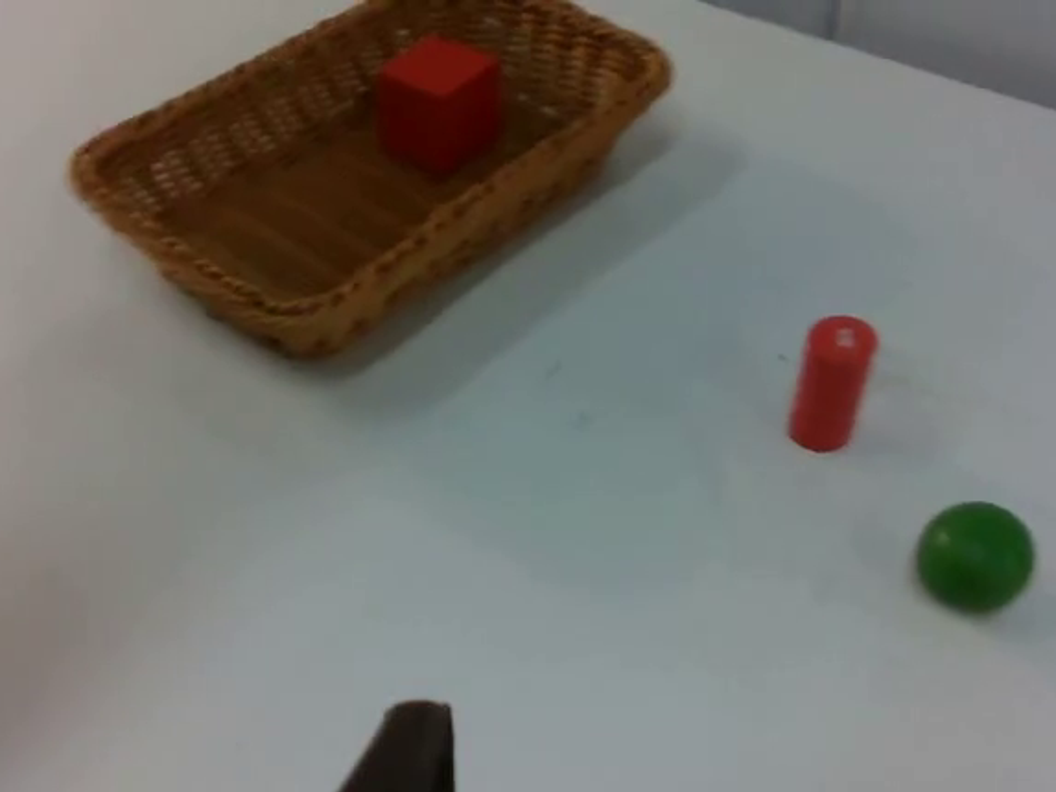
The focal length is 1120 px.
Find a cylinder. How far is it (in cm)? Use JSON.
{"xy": [830, 384], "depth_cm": 47.4}
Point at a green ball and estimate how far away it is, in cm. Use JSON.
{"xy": [973, 555], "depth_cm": 42.7}
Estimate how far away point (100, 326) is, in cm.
57.8
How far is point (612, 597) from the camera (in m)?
0.455
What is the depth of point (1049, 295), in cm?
56.7
